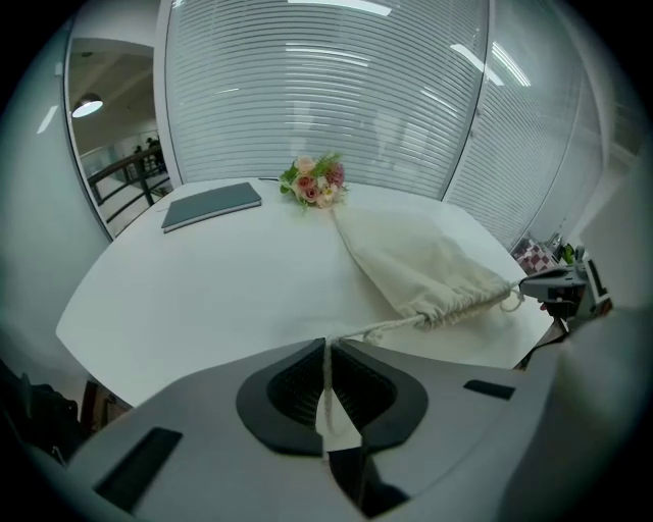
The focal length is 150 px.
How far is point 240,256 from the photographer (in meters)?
0.204

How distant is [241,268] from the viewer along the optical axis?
0.618ft

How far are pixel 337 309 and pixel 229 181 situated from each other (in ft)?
1.749

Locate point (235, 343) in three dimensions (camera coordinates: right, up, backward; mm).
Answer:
(-87, -78, -125)

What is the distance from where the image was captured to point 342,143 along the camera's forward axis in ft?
1.382

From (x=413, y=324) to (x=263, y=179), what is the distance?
530 mm

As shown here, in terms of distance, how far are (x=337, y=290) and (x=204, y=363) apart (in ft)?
0.527

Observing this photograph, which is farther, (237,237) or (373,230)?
(373,230)

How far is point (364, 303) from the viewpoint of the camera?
0.174 m

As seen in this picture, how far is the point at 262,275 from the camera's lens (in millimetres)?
185

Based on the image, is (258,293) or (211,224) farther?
(211,224)

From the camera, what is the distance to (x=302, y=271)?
0.198 meters

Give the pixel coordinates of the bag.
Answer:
(422, 259)

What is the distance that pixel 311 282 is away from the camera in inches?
7.36

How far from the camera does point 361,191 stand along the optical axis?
1.475 feet

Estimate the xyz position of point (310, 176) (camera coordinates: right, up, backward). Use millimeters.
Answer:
(-29, 167, -278)

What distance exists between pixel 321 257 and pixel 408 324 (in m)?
0.142

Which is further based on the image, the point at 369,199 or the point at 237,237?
the point at 369,199
